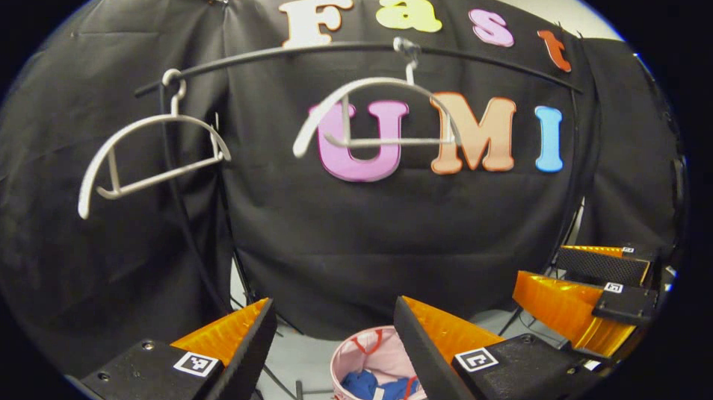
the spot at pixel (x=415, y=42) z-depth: 62.3 centimetres
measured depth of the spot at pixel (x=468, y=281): 81.2 centimetres
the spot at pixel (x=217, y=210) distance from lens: 75.2 centimetres
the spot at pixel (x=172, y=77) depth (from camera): 23.0 centimetres
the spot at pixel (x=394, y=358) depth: 65.8 centimetres
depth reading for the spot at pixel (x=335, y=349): 99.7 centimetres
